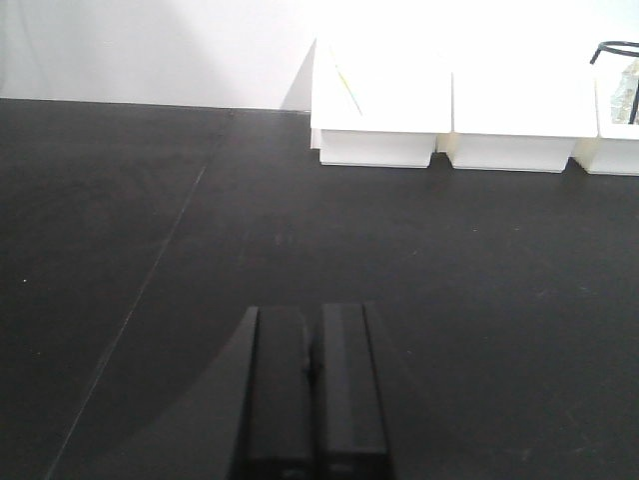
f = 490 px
Is it the spot at (x=581, y=285) or the spot at (x=587, y=206) that's closer to the camera? Answer in JSON.
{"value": "spot at (x=581, y=285)"}

How far is the spot at (x=581, y=285) to the spot at (x=286, y=167)? [cm] Answer in JSON.
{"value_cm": 32.8}

how far away is the spot at (x=413, y=297) from the camera in this shot
[cm] Answer in JSON.
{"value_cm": 38.2}

How far into the scene is the spot at (x=286, y=167), counting from the camera? [cm] Answer in JSON.
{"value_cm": 58.5}

